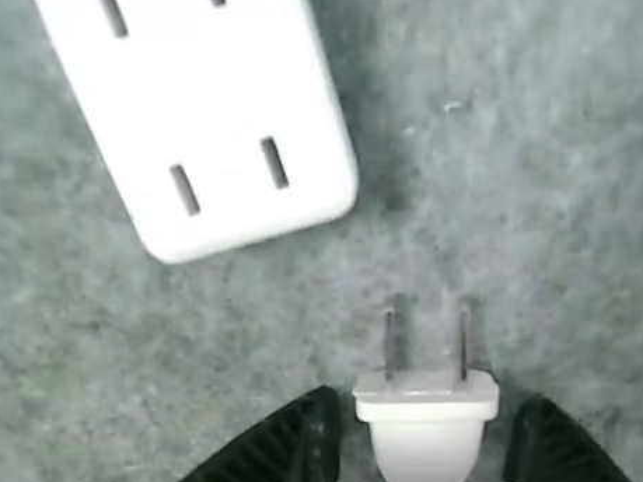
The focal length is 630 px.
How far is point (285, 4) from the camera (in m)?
0.071
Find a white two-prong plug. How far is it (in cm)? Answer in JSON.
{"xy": [425, 415], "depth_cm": 10.2}
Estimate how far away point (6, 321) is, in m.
0.105
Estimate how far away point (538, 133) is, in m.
0.096
